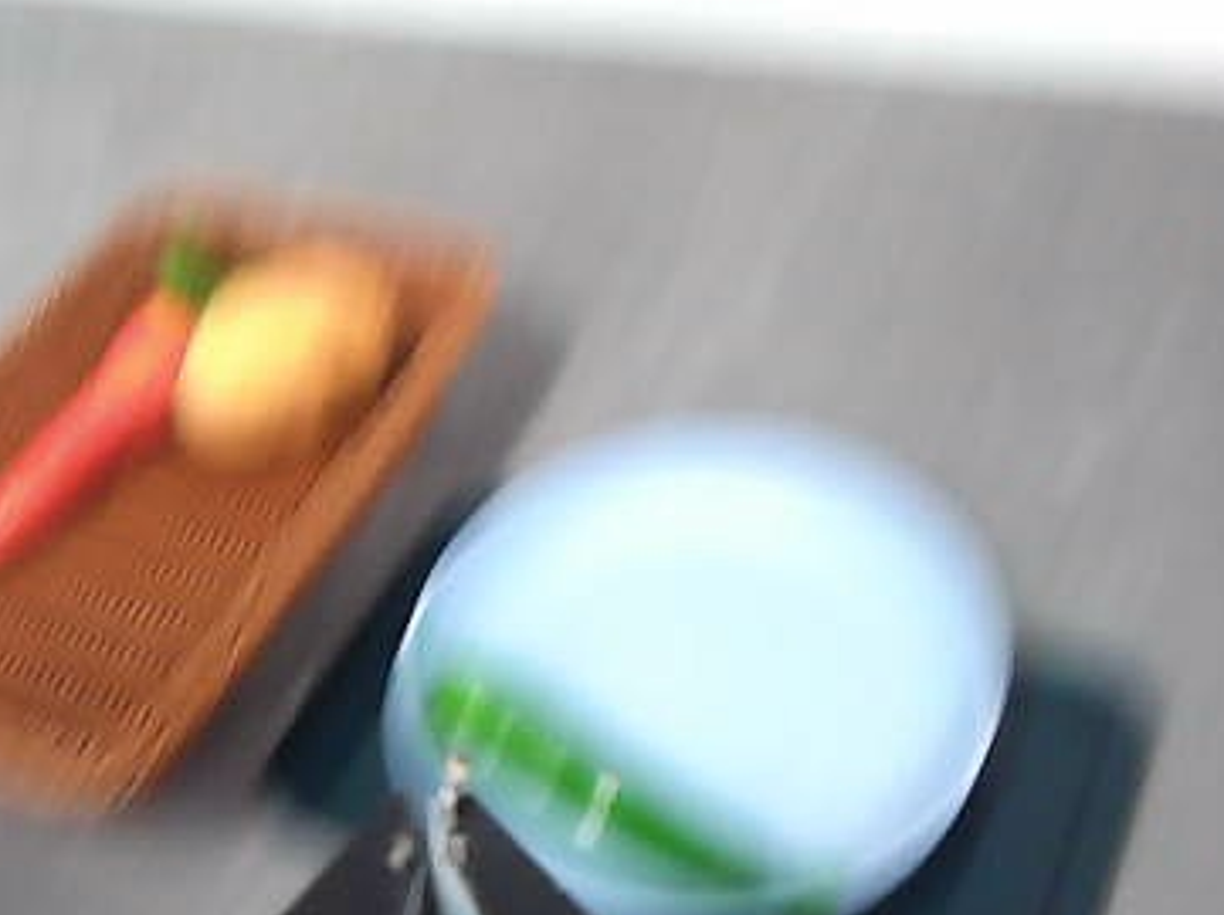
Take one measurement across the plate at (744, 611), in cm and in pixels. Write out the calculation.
True size ~ 19.8 cm
Edges: (475, 512), (945, 832)
Apparent size = sqrt((945 - 475)**2 + (832 - 512)**2) = 569 px
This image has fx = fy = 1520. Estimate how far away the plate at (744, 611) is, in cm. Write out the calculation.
Distance from the camera = focal length * true size / apparent size = 1520 * 19.8 / 569 = 52.9 cm
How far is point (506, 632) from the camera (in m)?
0.548
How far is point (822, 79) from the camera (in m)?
0.769
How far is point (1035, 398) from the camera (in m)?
0.601
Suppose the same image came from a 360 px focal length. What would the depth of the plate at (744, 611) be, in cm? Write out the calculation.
Distance from the camera = focal length * true size / apparent size = 360 * 19.8 / 569 = 12.5 cm
